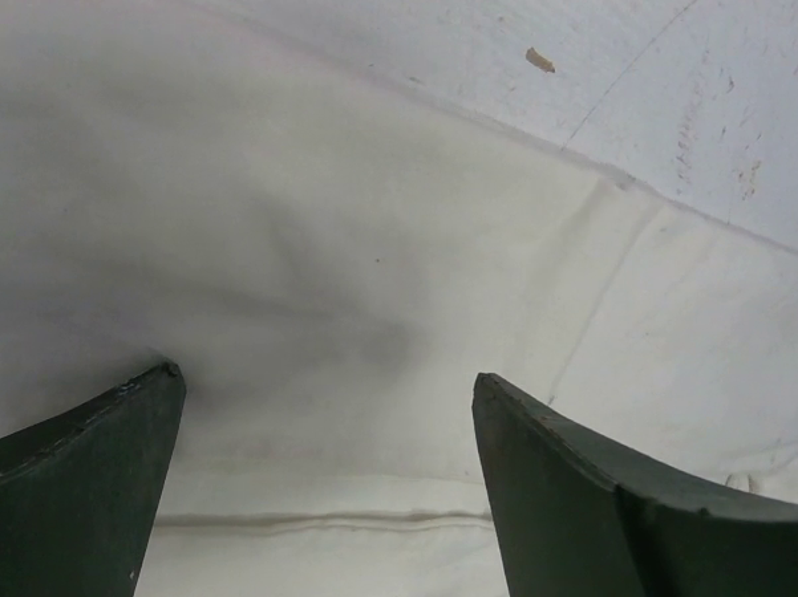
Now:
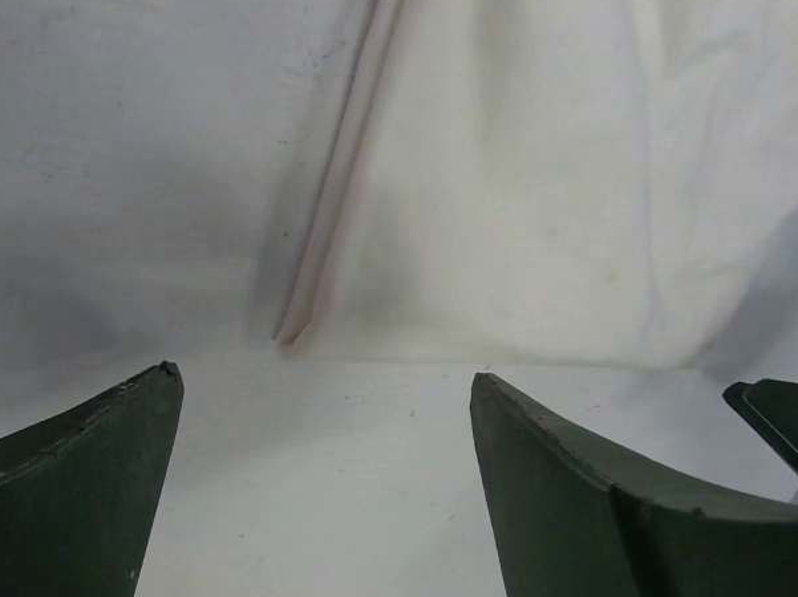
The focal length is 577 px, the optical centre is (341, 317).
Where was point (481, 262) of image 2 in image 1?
[593, 406]
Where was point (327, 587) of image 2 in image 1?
out of view
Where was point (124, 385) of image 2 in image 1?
on the gripper
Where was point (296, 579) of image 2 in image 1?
out of view
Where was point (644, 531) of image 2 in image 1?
on the gripper
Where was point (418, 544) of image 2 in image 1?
out of view
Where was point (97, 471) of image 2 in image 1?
on the gripper
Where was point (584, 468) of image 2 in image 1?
on the gripper
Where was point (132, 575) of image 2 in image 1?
on the gripper
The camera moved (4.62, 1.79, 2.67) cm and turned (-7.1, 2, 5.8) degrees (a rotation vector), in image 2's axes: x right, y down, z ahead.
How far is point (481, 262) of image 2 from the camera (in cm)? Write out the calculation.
Match in image 1: (593, 406)
Lens distortion: small
Corrected for the turn = (593, 406) rotated by (7.1, -2, -5.8) degrees = (571, 309)
Disparity in x = 571 - 481 = 90 px
Pixels from centre = 571 - 341 = 230 px
Depth = (focal length * move right - pixels from centre * move ahead) / disparity = (577 * 4.62 - 230 * 2.67) / 90 = (2665.74 - 614.1) / 90 = 2051.64 / 90 = 22.8 cm
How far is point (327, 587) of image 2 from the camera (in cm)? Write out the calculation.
Match in image 1: out of view, so can't triangulate
Depth ≈ 26.6 cm
